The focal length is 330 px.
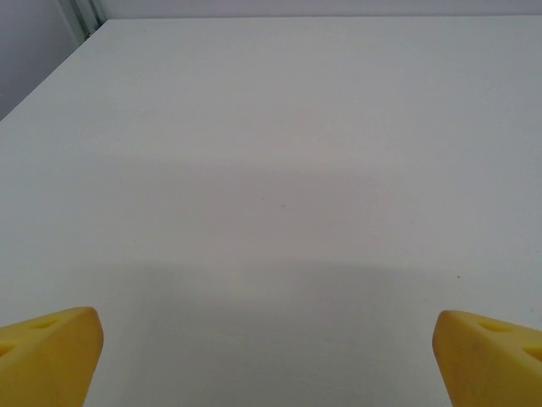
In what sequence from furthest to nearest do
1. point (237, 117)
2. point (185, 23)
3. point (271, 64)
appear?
point (185, 23), point (271, 64), point (237, 117)

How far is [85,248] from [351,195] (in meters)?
0.156

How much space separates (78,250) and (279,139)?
0.145m

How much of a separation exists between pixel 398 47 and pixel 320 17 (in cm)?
10.4

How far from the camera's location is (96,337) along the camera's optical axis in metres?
0.091

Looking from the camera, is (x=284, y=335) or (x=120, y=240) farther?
(x=120, y=240)

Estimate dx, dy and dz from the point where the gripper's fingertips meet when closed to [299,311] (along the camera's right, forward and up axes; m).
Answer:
(0.013, 0.063, -0.016)

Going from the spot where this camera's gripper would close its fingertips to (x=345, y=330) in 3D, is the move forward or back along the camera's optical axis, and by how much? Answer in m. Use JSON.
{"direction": "forward", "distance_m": 0.056}

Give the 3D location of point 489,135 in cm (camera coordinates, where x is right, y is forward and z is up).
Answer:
(15.5, 23.0, 4.8)

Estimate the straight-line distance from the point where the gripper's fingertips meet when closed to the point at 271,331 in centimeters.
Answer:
6.2

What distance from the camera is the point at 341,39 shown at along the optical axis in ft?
1.089

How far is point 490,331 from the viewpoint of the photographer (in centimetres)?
7.6

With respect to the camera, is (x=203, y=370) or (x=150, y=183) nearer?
(x=203, y=370)

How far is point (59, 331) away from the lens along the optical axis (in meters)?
0.076

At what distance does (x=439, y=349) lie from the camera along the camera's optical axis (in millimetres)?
92

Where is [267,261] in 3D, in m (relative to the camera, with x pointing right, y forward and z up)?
(-0.001, 0.174, -0.030)

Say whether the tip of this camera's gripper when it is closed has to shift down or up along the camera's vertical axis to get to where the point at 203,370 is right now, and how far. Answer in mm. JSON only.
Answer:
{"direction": "down", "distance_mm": 37}

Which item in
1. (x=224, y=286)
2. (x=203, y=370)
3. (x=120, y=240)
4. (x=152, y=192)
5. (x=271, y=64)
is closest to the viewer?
(x=203, y=370)

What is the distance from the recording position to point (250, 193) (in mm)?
204

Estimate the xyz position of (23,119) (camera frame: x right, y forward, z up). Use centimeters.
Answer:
(-20.0, 26.9, 6.9)

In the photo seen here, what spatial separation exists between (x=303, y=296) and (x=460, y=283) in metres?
0.077

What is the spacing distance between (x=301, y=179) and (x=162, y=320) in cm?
11.4

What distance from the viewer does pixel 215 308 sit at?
6.26 inches

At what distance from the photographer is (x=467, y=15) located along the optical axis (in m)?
0.358

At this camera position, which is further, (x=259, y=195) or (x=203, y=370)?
(x=259, y=195)

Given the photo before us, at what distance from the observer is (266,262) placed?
6.83 inches

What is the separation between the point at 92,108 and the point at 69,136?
3.8 centimetres
